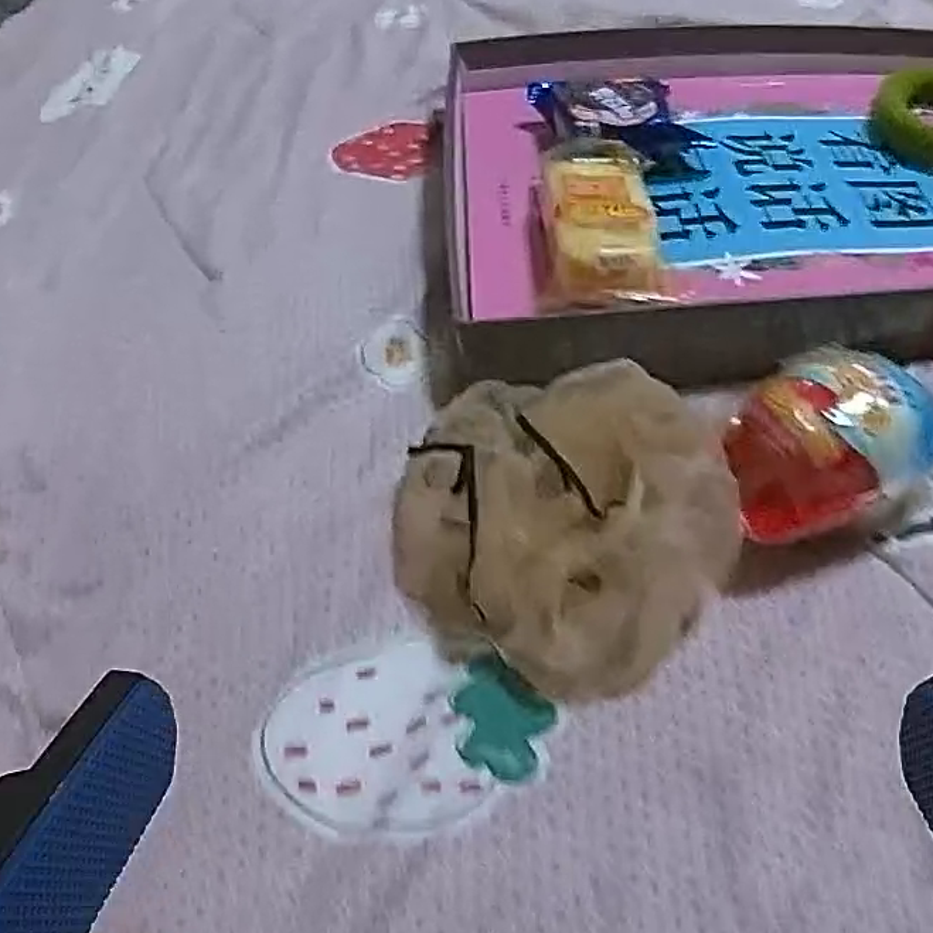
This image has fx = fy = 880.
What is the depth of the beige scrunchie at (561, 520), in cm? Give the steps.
Actual size ≈ 8.8 cm
Edge pixels: (472, 657), (662, 383)
Apparent size = √((662 − 472)² + (657 − 383)²) = 333 px
Distance = focal length × actual size / apparent size = 880 × 8.8 / 333 = 23.3 cm
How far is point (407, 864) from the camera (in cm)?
18.4
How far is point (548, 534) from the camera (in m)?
0.213
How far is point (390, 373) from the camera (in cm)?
30.3
